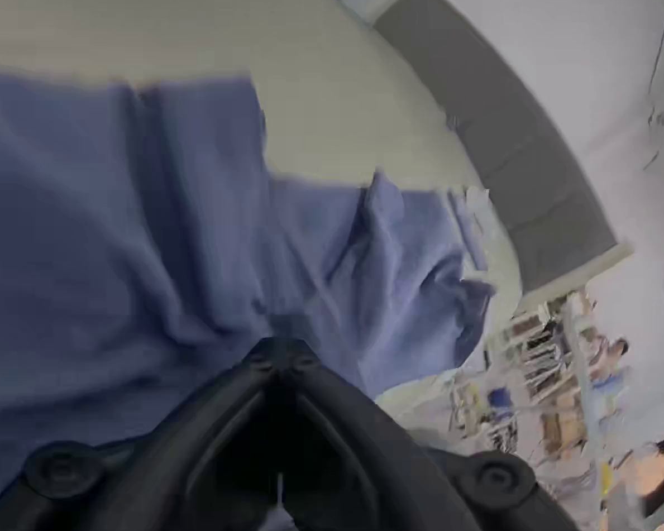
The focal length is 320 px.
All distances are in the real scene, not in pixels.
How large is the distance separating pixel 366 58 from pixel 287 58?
36.4 cm

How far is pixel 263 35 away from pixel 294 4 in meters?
0.235

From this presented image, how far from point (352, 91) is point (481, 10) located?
139.8cm

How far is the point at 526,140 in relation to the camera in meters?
0.706

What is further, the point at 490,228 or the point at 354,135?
the point at 490,228

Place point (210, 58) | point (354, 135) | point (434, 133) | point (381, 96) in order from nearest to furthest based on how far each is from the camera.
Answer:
point (210, 58), point (354, 135), point (381, 96), point (434, 133)

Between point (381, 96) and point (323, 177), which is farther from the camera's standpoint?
point (381, 96)

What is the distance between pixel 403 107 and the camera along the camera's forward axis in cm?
57.7

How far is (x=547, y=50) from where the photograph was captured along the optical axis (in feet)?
3.601

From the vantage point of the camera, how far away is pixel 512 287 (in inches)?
26.06

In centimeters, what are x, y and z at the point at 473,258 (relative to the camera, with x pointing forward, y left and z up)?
(54.9, -25.9, 0.5)

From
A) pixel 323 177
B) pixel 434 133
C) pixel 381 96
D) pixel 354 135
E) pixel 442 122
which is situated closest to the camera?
pixel 323 177

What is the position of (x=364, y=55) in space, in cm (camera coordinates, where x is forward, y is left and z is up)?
(56.2, -8.1, 43.1)

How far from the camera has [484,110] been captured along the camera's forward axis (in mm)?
769

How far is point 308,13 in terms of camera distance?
1.427ft

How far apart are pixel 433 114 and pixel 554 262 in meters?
0.487

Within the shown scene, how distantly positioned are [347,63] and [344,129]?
0.699 ft

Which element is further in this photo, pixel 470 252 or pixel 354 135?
pixel 470 252

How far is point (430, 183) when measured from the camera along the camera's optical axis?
500 mm

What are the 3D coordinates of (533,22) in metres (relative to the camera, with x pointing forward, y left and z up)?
(1.125, -1.138, 1.190)

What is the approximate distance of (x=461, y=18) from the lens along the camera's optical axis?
0.787 metres

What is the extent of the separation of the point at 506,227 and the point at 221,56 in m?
0.766

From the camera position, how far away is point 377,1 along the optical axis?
97.9cm
